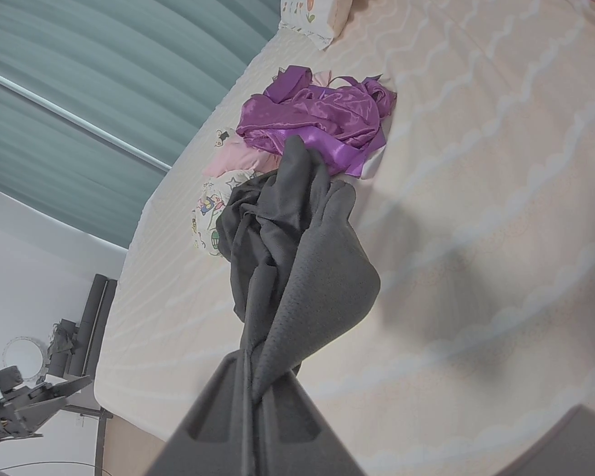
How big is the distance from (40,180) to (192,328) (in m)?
2.681

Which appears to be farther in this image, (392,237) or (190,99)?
(190,99)

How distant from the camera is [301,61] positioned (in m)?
0.569

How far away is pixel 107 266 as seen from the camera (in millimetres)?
2272

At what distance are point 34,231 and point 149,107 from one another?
2112 millimetres

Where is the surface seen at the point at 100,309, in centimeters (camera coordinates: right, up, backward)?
(-216.6, -84.5, -199.9)

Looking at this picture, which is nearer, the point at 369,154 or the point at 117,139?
the point at 369,154

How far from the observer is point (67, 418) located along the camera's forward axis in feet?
4.396

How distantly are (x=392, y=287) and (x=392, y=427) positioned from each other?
0.122 m

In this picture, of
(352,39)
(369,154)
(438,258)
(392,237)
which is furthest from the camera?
(352,39)

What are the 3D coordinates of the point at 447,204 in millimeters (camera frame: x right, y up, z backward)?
(141, 29, -207)

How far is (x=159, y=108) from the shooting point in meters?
1.356

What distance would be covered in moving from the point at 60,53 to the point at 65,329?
2504mm

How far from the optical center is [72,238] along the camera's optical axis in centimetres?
199.8

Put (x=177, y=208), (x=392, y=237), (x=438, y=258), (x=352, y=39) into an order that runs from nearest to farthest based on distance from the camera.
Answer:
(x=438, y=258) → (x=392, y=237) → (x=352, y=39) → (x=177, y=208)

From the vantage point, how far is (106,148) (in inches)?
57.47

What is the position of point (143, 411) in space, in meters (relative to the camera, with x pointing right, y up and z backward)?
(-0.363, -0.449, -0.431)

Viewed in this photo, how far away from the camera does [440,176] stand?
0.220 meters

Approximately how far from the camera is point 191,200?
2.489 ft

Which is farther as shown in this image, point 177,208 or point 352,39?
point 177,208

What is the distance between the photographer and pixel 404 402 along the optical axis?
0.552 feet

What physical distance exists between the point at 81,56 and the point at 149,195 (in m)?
1.366

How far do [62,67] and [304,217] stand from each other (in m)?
2.032
